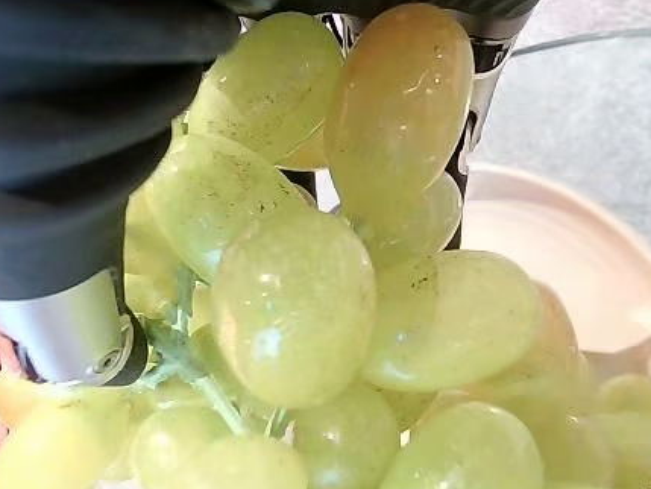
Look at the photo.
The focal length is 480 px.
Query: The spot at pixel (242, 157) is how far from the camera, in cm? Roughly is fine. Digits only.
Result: 9
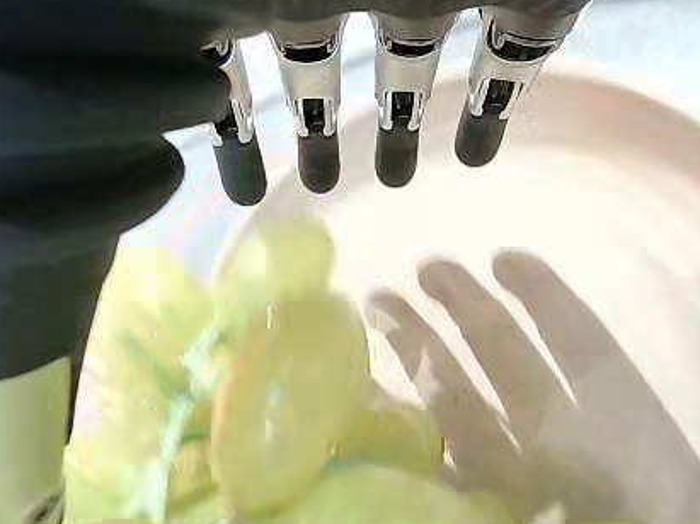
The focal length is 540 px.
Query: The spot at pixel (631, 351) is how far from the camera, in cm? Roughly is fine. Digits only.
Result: 18
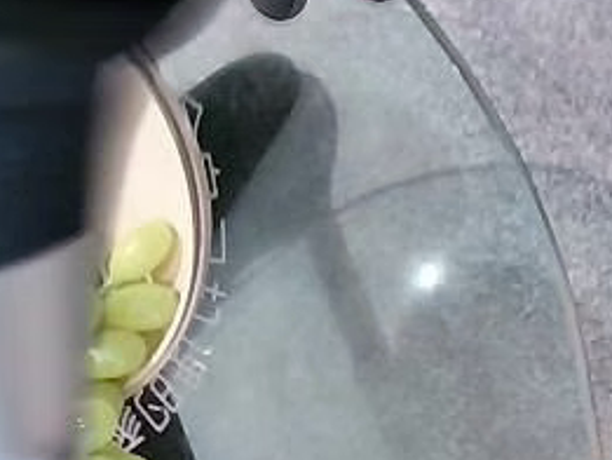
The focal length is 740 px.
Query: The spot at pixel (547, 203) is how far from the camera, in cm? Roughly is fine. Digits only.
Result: 66
